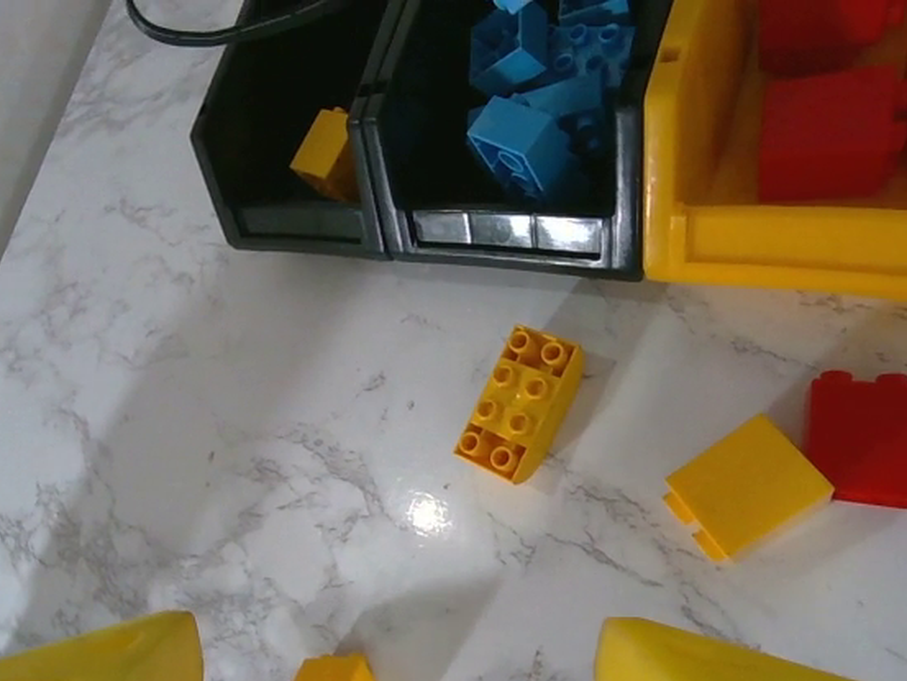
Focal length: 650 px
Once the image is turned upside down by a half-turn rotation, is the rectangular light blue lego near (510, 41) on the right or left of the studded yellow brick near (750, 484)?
Right.

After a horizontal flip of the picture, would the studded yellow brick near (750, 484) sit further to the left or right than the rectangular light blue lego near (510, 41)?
Left.

